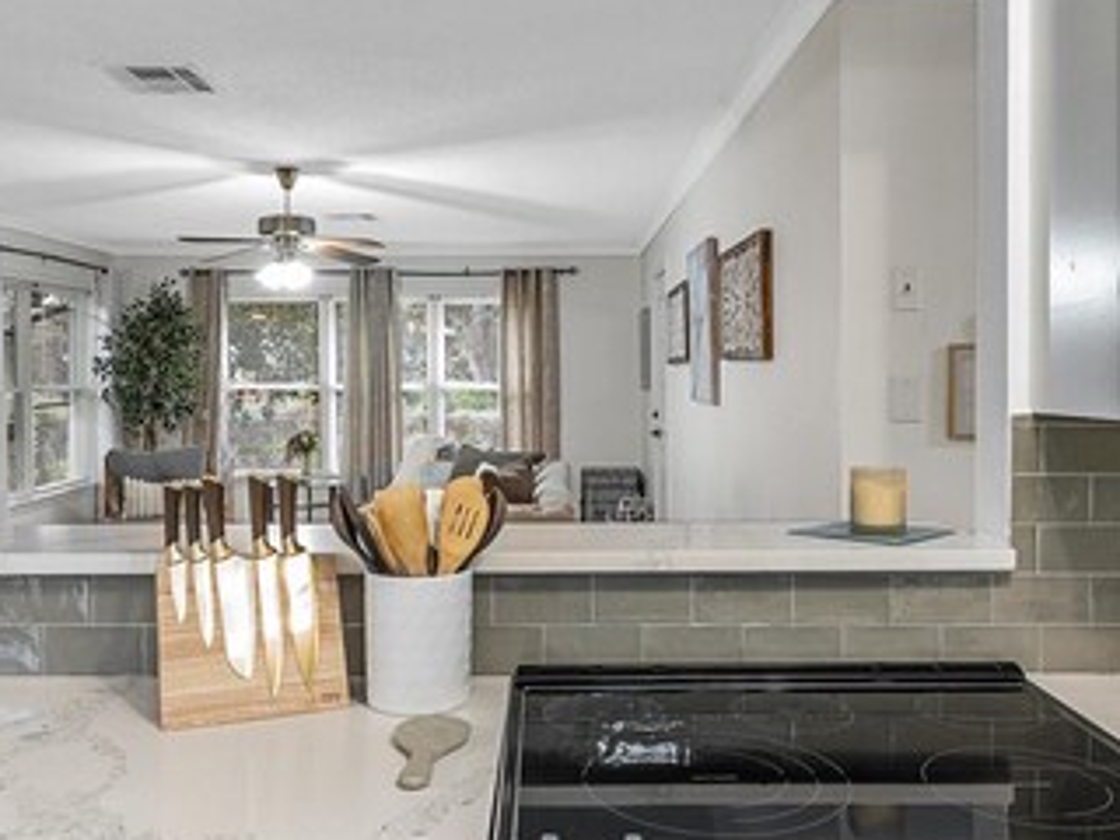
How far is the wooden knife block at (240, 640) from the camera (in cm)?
140.1
